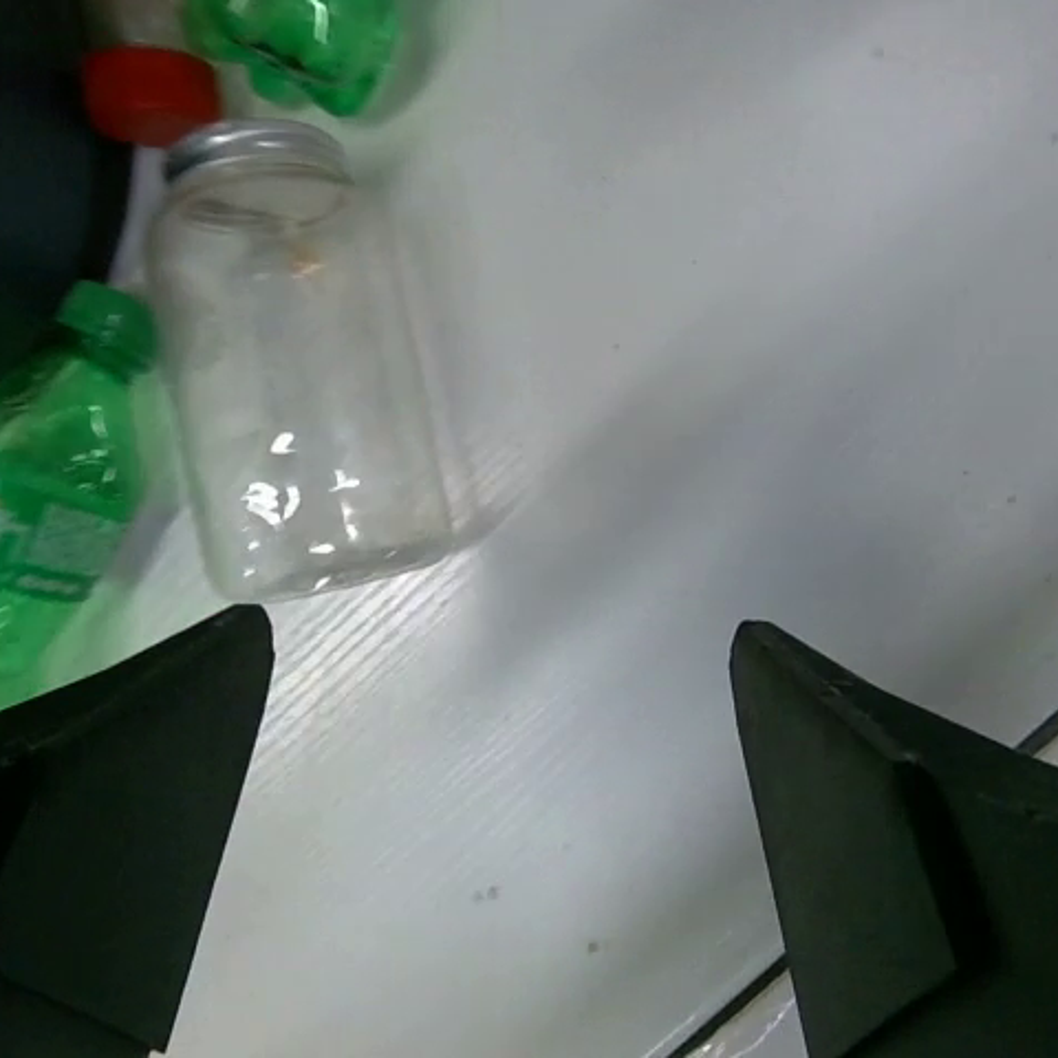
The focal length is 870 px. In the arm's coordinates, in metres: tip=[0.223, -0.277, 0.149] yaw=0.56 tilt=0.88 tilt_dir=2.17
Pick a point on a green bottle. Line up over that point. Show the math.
Green bottle: pixel (14, 530)
Where the gripper would land: (535, 584)
Error right in the picture ≈ -0.148 m
Error up in the picture ≈ 0.017 m
Picture right, in the arm's axes = (cos(yaw), sin(yaw)) = (cos(0.56), sin(0.56)) = (0.847, 0.531)
Picture up, in the arm's axes = (-sin(yaw), cos(yaw)) = (-0.531, 0.847)
Move = error right × picture right + error up × picture up = -0.148 × (0.847, 0.531) + 0.017 × (-0.531, 0.847) = (-0.134, -0.064) m
Goal = tip + move = (0.223, -0.277) + (-0.134, -0.064) = (0.089, -0.341) m
Length of the move = √((-0.134)² + (-0.064)²) = 0.148 m
Lined up to begin with (within 0.02 m)? 0.148 ≥ 0.02, so no
